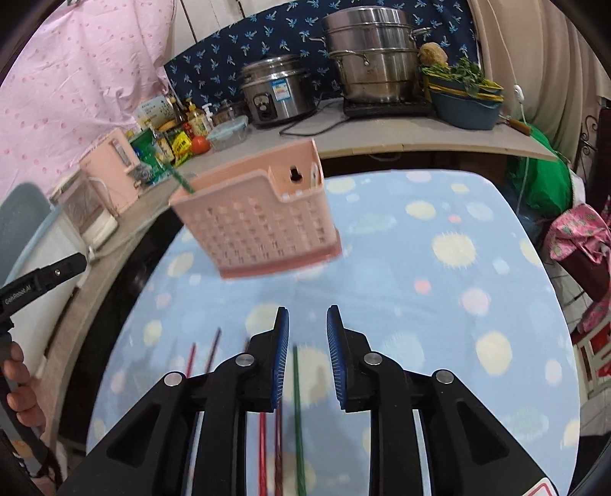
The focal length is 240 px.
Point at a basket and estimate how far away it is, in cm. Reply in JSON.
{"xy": [257, 212], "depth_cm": 25.7}
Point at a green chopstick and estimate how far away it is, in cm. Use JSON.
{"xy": [298, 422], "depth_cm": 18.4}
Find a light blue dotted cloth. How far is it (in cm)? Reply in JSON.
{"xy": [440, 274], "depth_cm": 24.9}
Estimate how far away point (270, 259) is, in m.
0.31
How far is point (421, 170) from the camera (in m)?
0.41
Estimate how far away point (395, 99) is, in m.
0.55
